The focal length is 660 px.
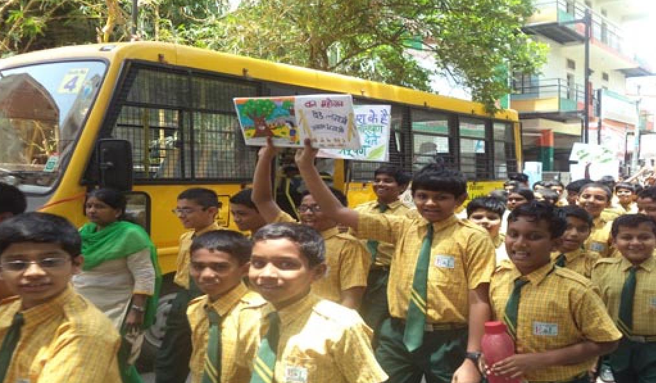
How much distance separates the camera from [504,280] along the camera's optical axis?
2.82 metres

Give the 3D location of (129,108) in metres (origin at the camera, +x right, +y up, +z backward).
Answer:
(-1.49, 0.62, -5.03)

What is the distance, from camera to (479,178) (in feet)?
29.9

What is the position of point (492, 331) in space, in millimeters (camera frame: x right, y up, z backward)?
(612, -519, -2450)

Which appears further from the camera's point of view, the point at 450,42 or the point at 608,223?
the point at 450,42

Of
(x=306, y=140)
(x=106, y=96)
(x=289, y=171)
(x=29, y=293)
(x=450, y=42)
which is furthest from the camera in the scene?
(x=450, y=42)

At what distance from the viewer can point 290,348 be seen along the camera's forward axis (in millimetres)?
2030

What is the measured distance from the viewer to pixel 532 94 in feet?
72.8

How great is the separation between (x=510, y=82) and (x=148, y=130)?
54.8 ft

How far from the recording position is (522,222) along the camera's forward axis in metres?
2.67

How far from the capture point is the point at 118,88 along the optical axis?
16.3 feet

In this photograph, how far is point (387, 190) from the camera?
4748 millimetres

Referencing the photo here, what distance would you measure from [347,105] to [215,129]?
3211mm

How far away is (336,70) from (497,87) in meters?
3.35

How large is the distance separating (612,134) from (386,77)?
478 centimetres

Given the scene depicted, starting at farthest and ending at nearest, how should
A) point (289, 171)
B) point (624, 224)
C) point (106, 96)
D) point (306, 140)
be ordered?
1. point (289, 171)
2. point (106, 96)
3. point (624, 224)
4. point (306, 140)

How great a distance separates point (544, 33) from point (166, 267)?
68.3 ft

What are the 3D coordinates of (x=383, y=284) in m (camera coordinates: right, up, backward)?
(0.35, -0.58, -4.13)

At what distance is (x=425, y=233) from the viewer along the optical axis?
312 centimetres

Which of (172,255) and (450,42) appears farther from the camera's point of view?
(450,42)

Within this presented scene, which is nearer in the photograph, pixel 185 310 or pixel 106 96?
pixel 185 310

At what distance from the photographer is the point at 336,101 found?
2.63 metres

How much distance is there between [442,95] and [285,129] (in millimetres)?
6021
